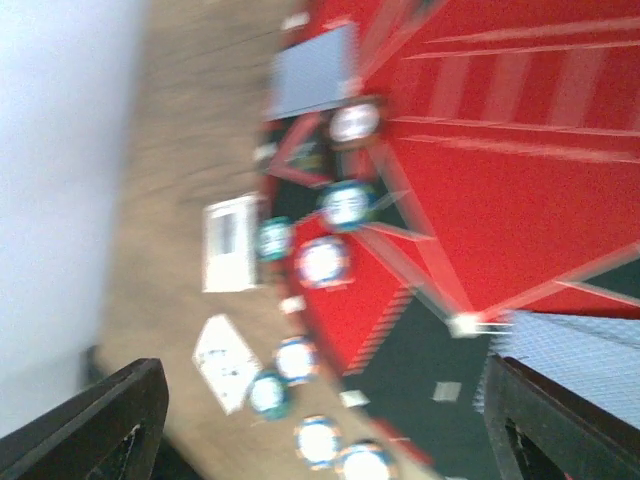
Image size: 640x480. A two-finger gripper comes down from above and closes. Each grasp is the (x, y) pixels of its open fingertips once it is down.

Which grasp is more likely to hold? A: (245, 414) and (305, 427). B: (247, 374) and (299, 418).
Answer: B

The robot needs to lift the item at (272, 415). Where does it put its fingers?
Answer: [[263, 358], [280, 432]]

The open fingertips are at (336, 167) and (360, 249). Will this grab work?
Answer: Yes

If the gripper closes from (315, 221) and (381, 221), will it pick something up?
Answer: Yes

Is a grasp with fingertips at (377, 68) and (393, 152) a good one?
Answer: No

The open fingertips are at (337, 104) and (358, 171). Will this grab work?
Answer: Yes

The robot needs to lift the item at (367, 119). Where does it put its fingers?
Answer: [[349, 88], [367, 166]]

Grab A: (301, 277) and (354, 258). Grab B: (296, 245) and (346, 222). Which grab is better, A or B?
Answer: A

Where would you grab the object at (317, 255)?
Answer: [[293, 247], [365, 276]]

